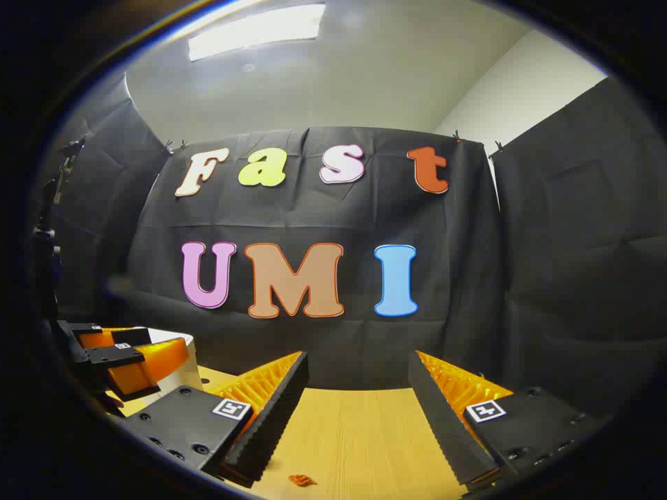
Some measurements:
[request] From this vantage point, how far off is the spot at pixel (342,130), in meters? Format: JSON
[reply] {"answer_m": 0.988}
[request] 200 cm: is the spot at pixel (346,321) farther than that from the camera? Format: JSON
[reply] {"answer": false}
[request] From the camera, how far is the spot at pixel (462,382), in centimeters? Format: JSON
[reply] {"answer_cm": 8.0}
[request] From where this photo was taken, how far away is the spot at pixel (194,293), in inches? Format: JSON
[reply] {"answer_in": 31.0}
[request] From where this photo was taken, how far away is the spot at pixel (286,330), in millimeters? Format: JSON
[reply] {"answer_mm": 745}
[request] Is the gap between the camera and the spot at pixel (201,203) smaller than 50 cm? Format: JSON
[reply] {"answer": false}
